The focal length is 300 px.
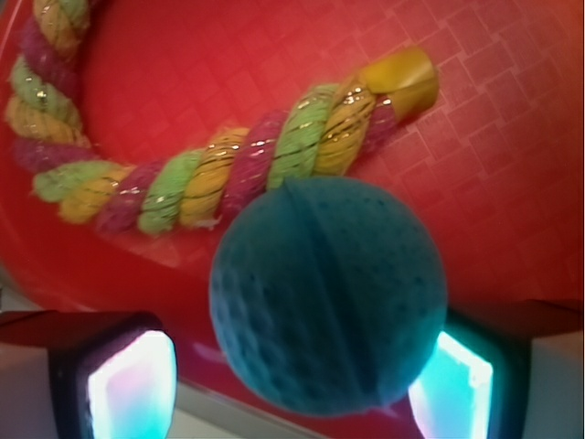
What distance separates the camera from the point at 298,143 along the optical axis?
6.1 centimetres

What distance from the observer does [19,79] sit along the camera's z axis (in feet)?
0.238

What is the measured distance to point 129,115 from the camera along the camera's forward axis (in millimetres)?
85

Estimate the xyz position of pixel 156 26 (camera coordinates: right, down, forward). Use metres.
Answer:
(-0.034, -0.055, 0.081)

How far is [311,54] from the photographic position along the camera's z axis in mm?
74

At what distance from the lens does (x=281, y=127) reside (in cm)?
6.4

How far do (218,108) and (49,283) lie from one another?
6.6cm

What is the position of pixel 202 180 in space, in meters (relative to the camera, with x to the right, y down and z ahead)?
(-0.017, -0.010, 0.067)

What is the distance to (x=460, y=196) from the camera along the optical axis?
7.1 centimetres

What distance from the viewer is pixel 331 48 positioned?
7.3 centimetres

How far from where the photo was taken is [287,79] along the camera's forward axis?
0.076 metres

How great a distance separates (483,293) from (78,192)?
102mm

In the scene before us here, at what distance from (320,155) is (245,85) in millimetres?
32

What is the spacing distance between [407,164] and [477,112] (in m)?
0.020

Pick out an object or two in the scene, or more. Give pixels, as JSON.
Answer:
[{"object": "dimpled ball", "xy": [327, 295]}]
